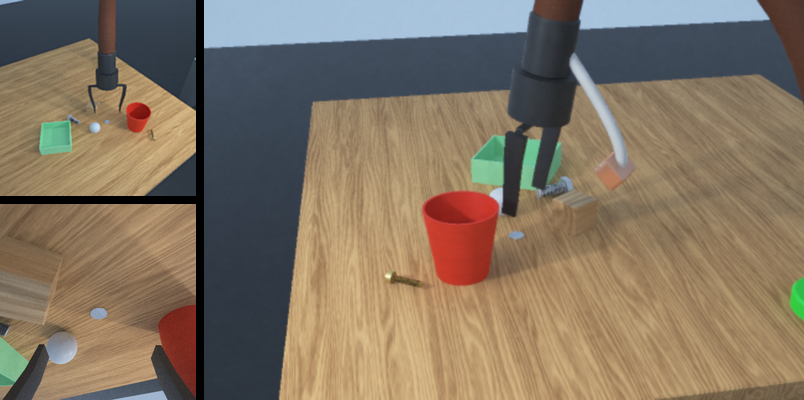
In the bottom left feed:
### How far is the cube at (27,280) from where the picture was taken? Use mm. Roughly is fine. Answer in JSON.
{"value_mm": 76}

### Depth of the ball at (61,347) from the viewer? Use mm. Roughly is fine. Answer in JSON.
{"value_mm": 155}

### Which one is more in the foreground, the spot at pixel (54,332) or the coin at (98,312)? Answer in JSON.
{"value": "coin at (98,312)"}

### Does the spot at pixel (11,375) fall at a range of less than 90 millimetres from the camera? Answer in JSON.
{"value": false}

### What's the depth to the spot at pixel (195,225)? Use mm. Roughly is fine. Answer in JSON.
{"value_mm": 97}

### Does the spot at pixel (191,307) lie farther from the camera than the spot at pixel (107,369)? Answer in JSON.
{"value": false}

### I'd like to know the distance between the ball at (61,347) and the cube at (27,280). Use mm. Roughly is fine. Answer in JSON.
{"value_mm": 103}

